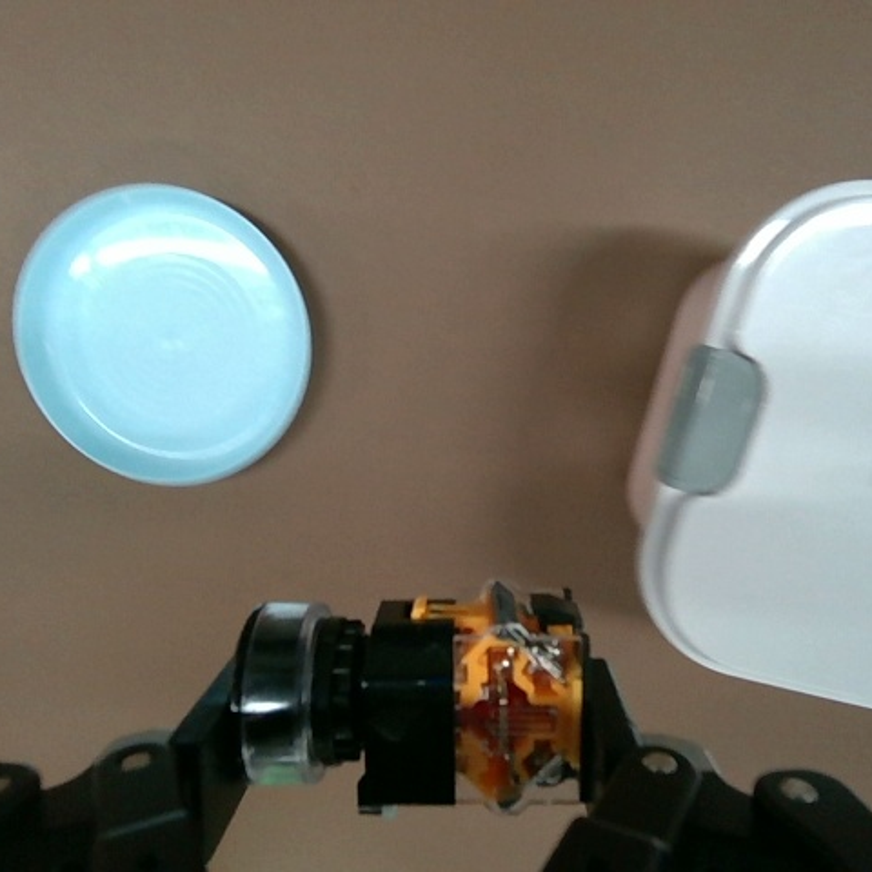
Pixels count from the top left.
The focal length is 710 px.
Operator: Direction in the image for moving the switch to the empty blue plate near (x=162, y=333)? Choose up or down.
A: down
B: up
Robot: B
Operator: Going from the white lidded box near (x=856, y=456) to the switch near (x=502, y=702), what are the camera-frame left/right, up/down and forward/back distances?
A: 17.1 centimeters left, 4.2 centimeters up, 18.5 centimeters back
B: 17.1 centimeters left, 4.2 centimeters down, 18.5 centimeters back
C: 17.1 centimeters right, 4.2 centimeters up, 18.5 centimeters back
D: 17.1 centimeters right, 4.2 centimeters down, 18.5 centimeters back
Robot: B
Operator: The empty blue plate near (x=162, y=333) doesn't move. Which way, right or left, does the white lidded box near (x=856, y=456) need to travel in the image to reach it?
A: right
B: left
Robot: B
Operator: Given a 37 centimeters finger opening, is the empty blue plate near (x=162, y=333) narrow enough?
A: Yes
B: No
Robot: A
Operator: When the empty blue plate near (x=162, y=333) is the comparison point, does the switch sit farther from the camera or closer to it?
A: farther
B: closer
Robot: B
